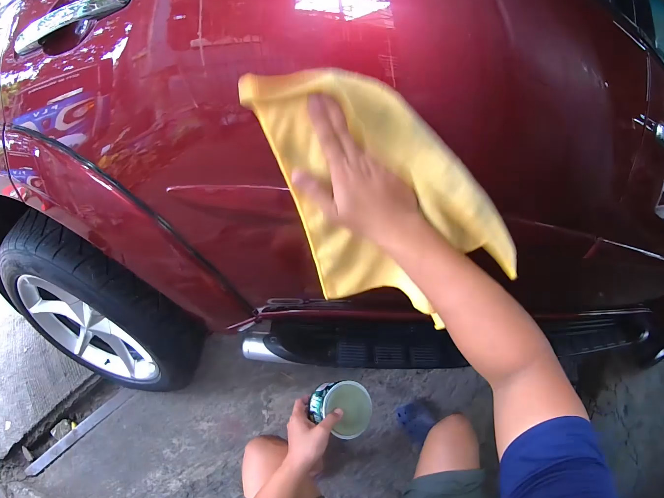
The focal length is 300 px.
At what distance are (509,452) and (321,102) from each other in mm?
393

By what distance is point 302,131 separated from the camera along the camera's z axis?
0.32 meters

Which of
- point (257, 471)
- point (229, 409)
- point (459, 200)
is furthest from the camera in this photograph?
point (229, 409)

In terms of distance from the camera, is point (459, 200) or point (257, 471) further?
point (257, 471)

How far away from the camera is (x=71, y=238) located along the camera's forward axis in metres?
0.47

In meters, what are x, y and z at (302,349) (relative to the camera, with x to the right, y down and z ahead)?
(-0.073, 0.254, 0.733)

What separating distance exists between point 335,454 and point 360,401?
0.53 m

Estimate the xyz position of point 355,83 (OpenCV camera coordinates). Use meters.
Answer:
(0.024, -0.163, 0.264)

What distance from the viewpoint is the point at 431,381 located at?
42.69 inches

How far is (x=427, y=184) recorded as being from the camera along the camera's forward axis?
28.9 centimetres

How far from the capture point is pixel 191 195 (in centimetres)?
40.0

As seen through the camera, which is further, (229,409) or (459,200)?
(229,409)

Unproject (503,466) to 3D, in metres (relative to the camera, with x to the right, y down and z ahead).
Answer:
(0.168, 0.207, 0.199)

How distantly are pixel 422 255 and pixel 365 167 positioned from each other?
0.11 meters

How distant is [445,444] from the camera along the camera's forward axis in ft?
1.68

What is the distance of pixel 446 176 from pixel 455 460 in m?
0.56

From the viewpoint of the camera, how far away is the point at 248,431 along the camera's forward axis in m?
0.89

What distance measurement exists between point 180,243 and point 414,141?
36.7 centimetres

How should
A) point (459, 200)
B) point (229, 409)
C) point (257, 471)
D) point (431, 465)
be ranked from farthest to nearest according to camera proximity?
point (229, 409), point (431, 465), point (257, 471), point (459, 200)

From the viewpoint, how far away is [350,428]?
19.39 inches

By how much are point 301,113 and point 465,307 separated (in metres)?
0.27

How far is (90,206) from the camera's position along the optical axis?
57.2cm

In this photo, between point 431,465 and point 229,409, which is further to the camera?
point 229,409
